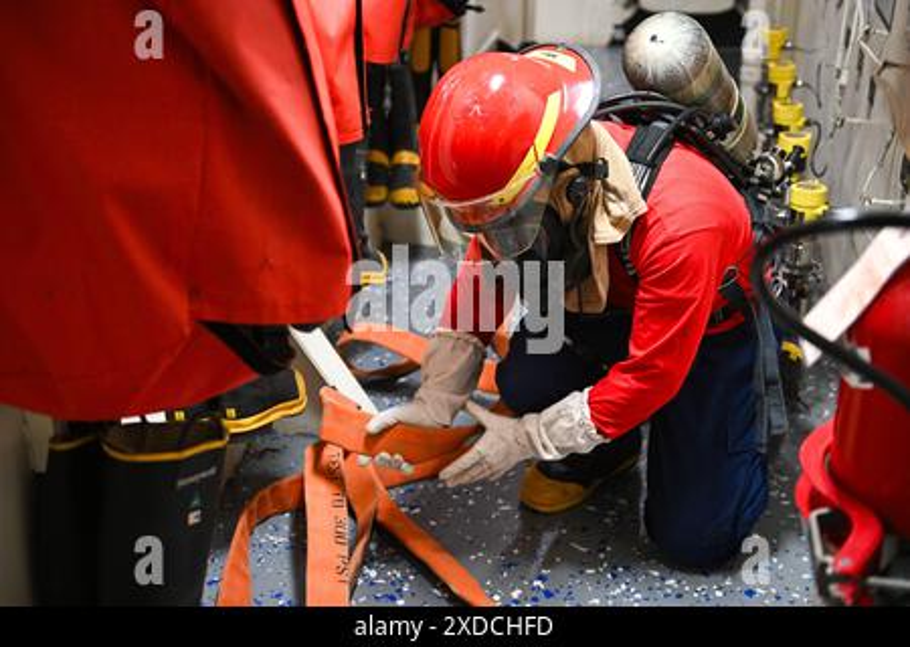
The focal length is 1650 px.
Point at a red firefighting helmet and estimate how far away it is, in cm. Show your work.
Location: (502, 142)
Edge pixels: (443, 249), (555, 45)
Size in the image = sqrt((555 - 443)**2 + (249 - 45)**2) = 233 px
True size ~ 37.7 cm
Depth = focal length * true size / size in the image = 1650 * 37.7 / 233 = 267.0 cm
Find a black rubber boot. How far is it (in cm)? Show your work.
Location: (158, 510)
Edge pixels: (142, 605), (172, 423)
Size in the image = sqrt((172 - 142)**2 + (605 - 423)**2) = 184 px
True size ~ 25.9 cm
Depth = focal length * true size / size in the image = 1650 * 25.9 / 184 = 232.3 cm
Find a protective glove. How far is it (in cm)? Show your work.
Location: (524, 439)
Edge pixels: (439, 474), (589, 417)
Size in the image = sqrt((589 - 439)**2 + (474 - 417)**2) = 160 px
True size ~ 28.1 cm
Depth = focal length * true size / size in the image = 1650 * 28.1 / 160 = 289.8 cm
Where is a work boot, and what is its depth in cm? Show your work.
Location: (579, 474)
Edge pixels: (520, 500), (640, 445)
Size in the image = sqrt((640 - 520)**2 + (500 - 445)**2) = 132 px
True size ~ 25.1 cm
Depth = focal length * true size / size in the image = 1650 * 25.1 / 132 = 313.8 cm
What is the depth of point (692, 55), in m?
3.034
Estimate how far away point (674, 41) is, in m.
3.043
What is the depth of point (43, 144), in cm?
206.5
